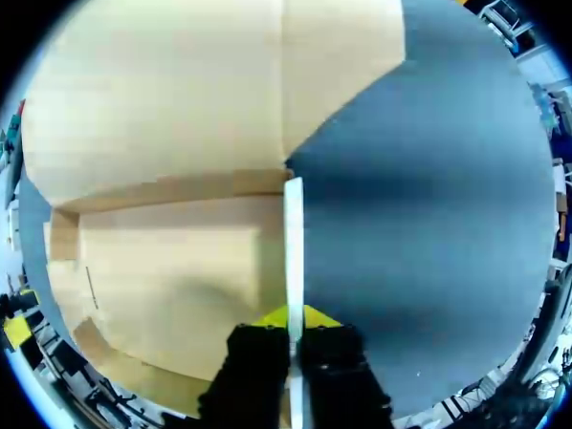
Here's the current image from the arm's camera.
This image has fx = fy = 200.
The z-distance from the camera to the point at (227, 219) is 4.1 inches.
From the point at (410, 288) to the point at (429, 117) it is 4.6 inches.
From where the picture was taken, the point at (429, 117) is about 3.9 inches away.
